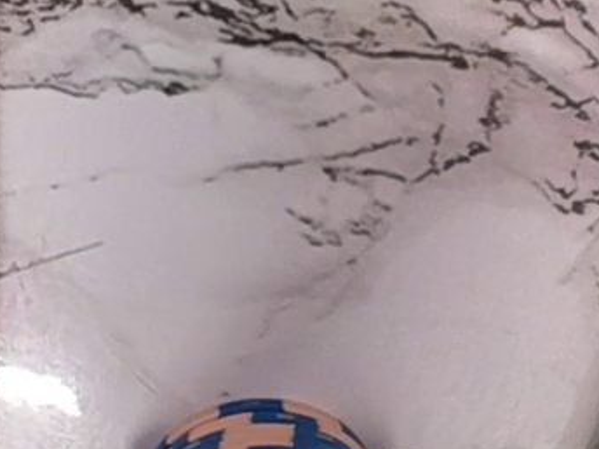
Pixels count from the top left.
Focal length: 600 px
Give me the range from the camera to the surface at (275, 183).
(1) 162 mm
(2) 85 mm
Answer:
2
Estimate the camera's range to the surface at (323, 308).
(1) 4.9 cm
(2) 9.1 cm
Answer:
2
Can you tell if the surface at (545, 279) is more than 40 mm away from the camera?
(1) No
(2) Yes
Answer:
2
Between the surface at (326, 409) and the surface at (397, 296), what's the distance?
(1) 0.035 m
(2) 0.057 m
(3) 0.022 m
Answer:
3
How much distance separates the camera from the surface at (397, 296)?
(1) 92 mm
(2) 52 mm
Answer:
1
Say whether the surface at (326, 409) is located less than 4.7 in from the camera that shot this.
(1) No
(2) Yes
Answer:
2
